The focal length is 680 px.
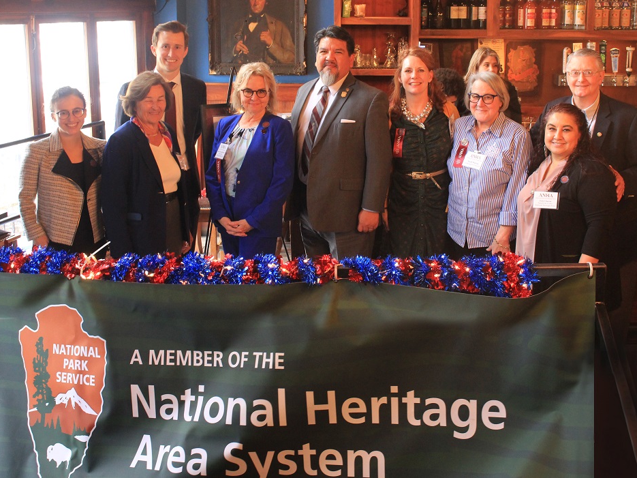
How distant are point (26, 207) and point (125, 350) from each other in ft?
5.16

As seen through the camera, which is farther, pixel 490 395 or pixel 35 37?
pixel 35 37

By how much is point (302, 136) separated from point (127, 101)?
2.83 ft

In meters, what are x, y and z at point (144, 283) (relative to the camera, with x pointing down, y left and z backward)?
(0.11, 0.43, -1.67)

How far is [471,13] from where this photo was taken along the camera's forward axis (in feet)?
18.8

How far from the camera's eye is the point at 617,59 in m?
5.87

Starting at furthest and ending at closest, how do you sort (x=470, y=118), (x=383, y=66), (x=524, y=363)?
(x=383, y=66) > (x=470, y=118) > (x=524, y=363)

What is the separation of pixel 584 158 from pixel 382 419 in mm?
1641

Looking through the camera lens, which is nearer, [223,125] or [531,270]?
[531,270]

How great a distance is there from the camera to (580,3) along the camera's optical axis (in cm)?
570

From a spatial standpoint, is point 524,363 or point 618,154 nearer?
point 524,363

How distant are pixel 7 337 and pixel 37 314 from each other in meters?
0.10

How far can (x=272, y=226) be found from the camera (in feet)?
10.8

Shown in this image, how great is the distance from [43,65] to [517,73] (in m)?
4.50

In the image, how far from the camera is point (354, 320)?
1633 millimetres

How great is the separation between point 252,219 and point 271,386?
1663 millimetres

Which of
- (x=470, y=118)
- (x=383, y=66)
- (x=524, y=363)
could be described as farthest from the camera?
(x=383, y=66)

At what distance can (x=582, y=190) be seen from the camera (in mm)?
2697

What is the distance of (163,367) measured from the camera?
5.47 ft

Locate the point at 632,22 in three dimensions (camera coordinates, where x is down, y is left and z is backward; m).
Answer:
(-1.84, -2.67, -5.74)

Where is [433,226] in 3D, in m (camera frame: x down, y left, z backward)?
(-0.06, -0.55, -3.23)

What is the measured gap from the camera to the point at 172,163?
318 centimetres

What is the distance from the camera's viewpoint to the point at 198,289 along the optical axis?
5.39ft
